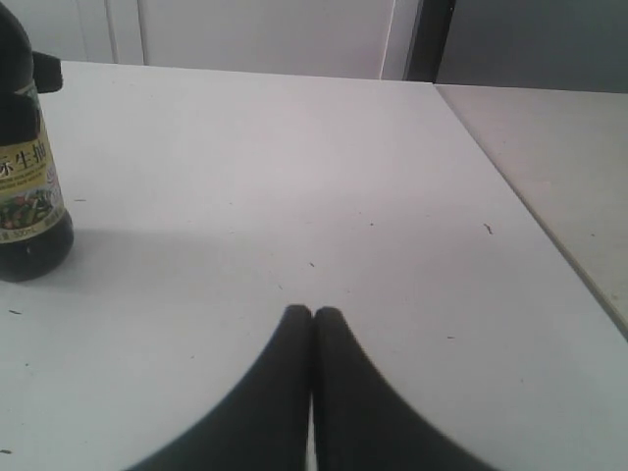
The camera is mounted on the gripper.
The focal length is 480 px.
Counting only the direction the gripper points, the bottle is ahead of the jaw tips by 196 mm.
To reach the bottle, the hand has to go left.
